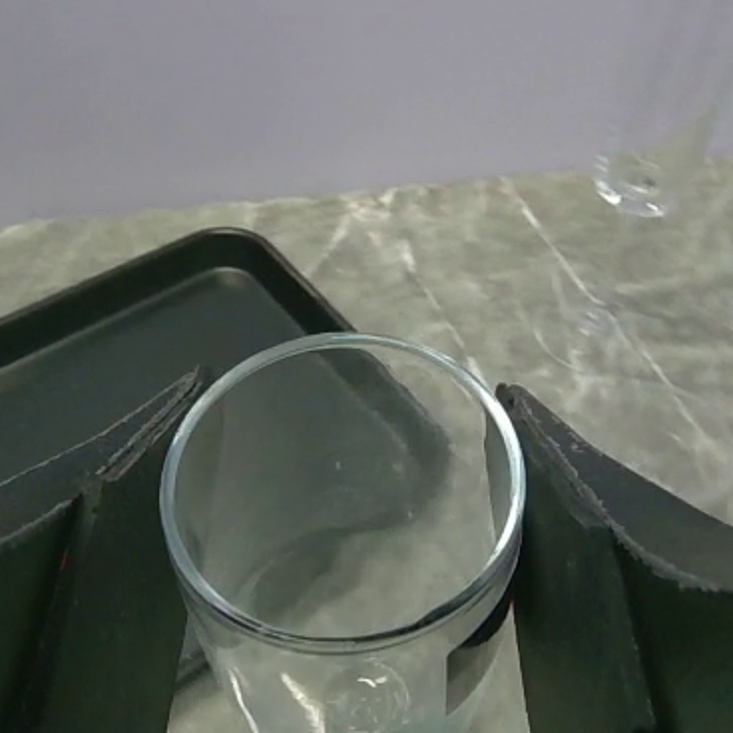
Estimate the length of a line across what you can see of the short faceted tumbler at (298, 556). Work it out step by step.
True size ≈ 4.9 cm
Edge pixels: (172, 556), (514, 556)
Apparent size = 514 − 172 = 342 px
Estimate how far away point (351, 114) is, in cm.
53.3
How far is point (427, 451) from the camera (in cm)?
15.2
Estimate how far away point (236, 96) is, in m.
0.505
